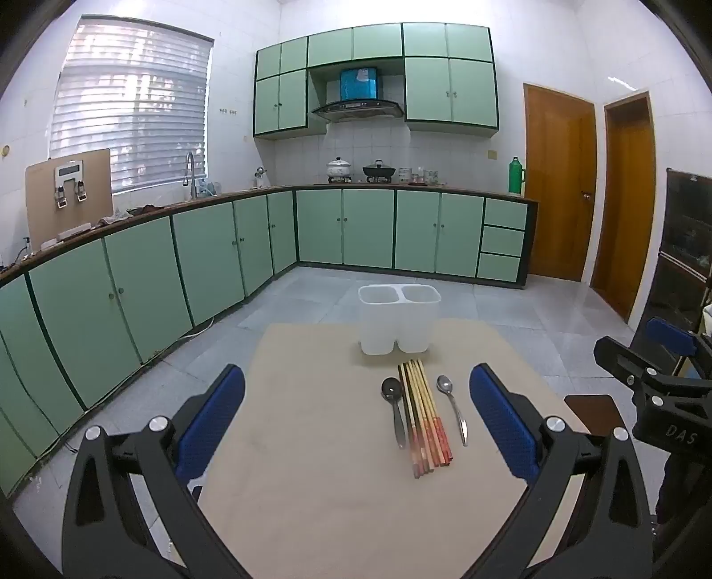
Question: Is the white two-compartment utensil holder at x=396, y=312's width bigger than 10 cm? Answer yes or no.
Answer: Yes.

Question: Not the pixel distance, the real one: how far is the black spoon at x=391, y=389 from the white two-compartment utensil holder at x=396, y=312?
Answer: 14.0 cm.

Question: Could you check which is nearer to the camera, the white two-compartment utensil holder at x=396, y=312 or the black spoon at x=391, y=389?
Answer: The black spoon.

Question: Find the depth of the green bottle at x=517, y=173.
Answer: 192.4 cm.

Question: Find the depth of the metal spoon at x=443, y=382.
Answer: 44.3 cm.

